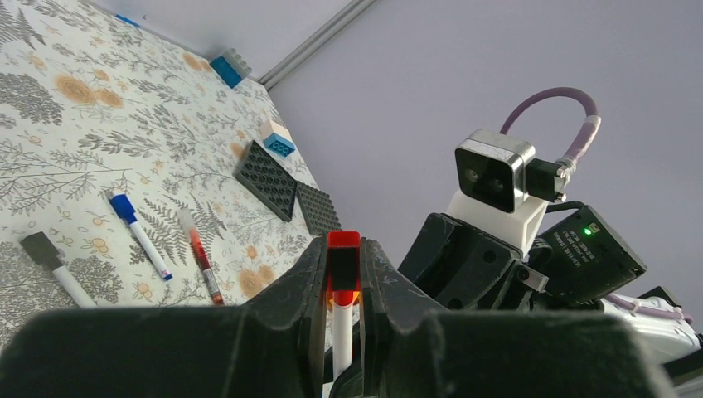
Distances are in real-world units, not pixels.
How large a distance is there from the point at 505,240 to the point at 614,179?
63.2 cm

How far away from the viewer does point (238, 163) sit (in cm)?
61.7

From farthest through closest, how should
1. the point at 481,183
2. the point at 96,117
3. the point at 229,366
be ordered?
the point at 96,117
the point at 481,183
the point at 229,366

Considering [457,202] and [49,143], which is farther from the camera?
[49,143]

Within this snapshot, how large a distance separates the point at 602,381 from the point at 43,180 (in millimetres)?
430

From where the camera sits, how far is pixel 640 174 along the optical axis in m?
0.674

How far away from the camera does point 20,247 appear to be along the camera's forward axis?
284 mm

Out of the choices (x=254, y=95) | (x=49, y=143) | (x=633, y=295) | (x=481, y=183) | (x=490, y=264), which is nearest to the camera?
(x=490, y=264)

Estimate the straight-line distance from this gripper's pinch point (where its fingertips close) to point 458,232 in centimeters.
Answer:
10.0

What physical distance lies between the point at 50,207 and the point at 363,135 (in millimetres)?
646

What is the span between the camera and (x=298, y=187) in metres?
0.735

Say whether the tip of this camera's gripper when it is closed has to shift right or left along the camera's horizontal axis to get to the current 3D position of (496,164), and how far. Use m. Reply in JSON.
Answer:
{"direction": "right", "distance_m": 0.085}

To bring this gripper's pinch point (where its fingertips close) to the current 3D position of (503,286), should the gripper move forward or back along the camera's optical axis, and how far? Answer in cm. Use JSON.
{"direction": "forward", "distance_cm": 4.7}

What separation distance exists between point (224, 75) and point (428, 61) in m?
0.449

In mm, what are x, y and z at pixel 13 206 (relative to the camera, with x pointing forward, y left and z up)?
(296, 285, -3)

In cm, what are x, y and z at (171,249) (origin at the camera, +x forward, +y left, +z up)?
(40.6, 20.8, -5.4)

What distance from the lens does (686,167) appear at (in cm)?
64.9

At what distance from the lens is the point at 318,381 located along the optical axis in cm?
8.4

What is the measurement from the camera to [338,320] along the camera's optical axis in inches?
6.43

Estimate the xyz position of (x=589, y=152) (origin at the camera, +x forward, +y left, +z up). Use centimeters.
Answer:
(70.3, -47.2, 10.1)

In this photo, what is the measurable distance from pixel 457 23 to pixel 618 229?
542 millimetres

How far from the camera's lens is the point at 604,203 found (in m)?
0.696

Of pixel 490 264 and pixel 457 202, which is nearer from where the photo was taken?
pixel 490 264

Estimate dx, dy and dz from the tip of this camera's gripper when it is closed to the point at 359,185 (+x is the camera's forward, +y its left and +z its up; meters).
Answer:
(0.723, -0.017, 0.061)

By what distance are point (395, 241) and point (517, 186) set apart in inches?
25.41

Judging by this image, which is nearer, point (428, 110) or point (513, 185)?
point (513, 185)

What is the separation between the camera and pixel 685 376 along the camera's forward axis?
1.328 feet
